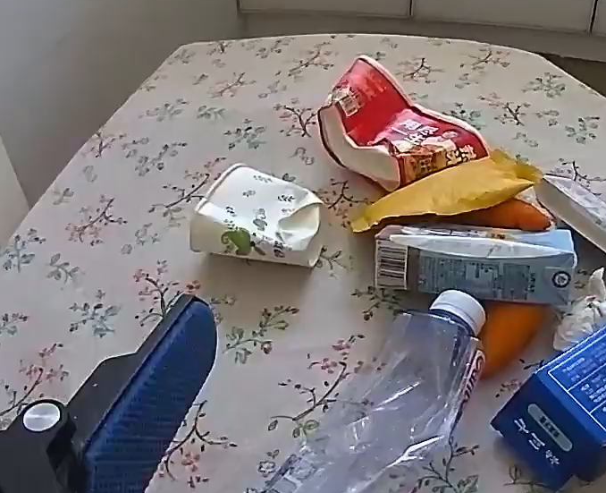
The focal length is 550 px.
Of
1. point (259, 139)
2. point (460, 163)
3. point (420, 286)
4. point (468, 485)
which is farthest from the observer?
point (259, 139)

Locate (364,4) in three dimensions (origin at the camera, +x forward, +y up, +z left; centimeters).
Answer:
(111.1, 52.3, -11.9)

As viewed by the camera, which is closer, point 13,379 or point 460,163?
point 13,379

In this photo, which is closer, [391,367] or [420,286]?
[391,367]

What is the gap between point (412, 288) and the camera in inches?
12.90

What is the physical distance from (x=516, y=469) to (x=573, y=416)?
0.161 ft

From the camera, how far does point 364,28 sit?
1.16 metres

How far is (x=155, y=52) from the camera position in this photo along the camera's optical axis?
879mm

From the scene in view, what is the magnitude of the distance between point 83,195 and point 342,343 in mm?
270

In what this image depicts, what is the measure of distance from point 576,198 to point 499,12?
0.86 meters

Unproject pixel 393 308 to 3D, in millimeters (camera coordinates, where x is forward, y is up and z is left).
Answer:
(352, -40, -57)

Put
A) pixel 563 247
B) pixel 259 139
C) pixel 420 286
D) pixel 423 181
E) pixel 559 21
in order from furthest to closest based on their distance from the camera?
pixel 559 21 → pixel 259 139 → pixel 423 181 → pixel 420 286 → pixel 563 247

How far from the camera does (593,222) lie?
333 millimetres

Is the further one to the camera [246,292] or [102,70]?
[102,70]

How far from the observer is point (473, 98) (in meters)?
0.52

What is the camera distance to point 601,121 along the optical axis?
0.47 meters

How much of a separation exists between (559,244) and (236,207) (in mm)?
216

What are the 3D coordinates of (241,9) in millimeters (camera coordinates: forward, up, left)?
(1193, 535, 161)

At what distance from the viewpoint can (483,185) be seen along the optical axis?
0.35 meters

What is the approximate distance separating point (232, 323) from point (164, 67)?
0.40 metres

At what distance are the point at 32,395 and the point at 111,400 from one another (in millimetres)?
289

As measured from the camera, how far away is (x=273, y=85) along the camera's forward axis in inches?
21.71

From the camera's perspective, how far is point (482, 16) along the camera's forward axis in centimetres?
106.0
